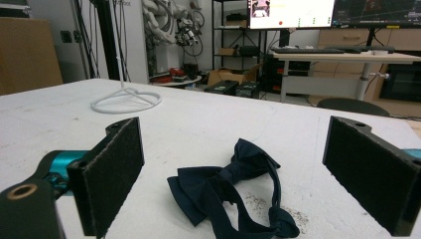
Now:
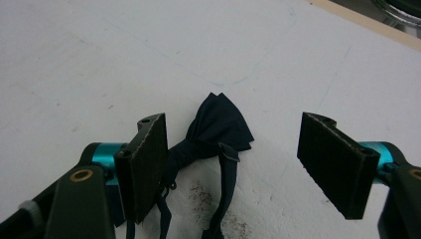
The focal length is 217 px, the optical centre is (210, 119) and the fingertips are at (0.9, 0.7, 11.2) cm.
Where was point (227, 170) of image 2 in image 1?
[272, 169]
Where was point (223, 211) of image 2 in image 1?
[279, 193]
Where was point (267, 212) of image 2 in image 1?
[313, 203]
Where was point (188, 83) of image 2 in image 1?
[217, 144]
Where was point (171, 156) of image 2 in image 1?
[226, 170]
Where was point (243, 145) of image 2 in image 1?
[274, 165]
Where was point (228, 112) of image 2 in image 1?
[254, 147]
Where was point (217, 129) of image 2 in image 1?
[253, 154]
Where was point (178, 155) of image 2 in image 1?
[231, 169]
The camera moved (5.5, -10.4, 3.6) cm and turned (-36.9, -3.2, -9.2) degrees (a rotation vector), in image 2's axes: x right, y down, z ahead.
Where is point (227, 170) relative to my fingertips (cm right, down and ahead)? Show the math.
Match in image 1: (272, 169)
Lens distortion: small
Corrected for the turn = (272, 169) rotated by (36.9, 3.2, 9.2) degrees = (292, 35)
Parallax in y = 35 - 170 = -135 px
Pixels from centre = 35 - 119 = -84 px
Depth = (focal length * move down - pixels from centre * move ahead) / parallax = (217 * (-10.4) - (-84) * 3.6) / (-135) = (-2256.8 - (-302.4)) / (-135) = -1954.4 / (-135) = 14.5 cm
Right of the camera = (x - centre x) * depth / focal length = (227 - 210) * 14.5 / 217 = 1.1 cm
Down from the camera = (y - centre y) * depth / focal length = (170 - 119) * 14.5 / 217 = 3.4 cm
Offset = (right, down, depth) - fingertips = (1.1, 3.4, 14.5) - (0.9, 0.7, 11.2) = (0.2, 2.7, 3.3) cm
Would closing now pinch that exact spot? no
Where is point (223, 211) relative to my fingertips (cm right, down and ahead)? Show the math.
Match in image 1: (279, 193)
Lens distortion: small
Corrected for the turn = (279, 193) rotated by (36.9, 3.2, 9.2) degrees = (290, 60)
Parallax in y = 60 - 211 = -151 px
Pixels from centre = 60 - 119 = -59 px
Depth = (focal length * move down - pixels from centre * move ahead) / parallax = (217 * (-10.4) - (-59) * 3.6) / (-151) = (-2256.8 - (-212.4)) / (-151) = -2044.4 / (-151) = 13.5 cm
Right of the camera = (x - centre x) * depth / focal length = (223 - 210) * 13.5 / 217 = 0.8 cm
Down from the camera = (y - centre y) * depth / focal length = (211 - 119) * 13.5 / 217 = 5.7 cm
Offset = (right, down, depth) - fingertips = (0.8, 5.7, 13.5) - (0.9, 0.7, 11.2) = (-0.1, 5.0, 2.3) cm
Would closing now pinch that exact spot? no
